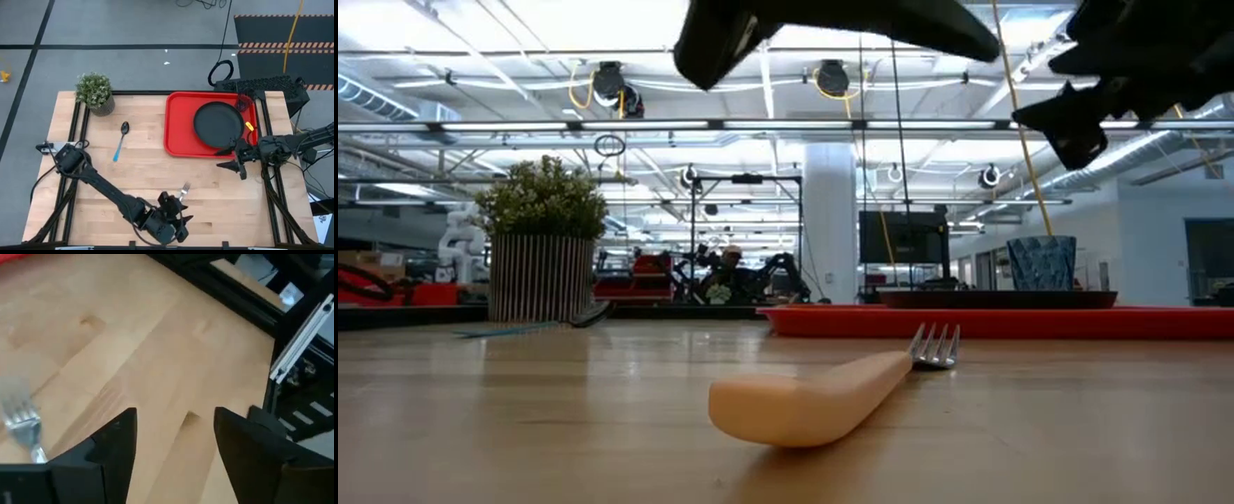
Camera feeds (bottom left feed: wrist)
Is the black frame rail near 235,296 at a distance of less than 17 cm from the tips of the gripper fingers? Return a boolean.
false
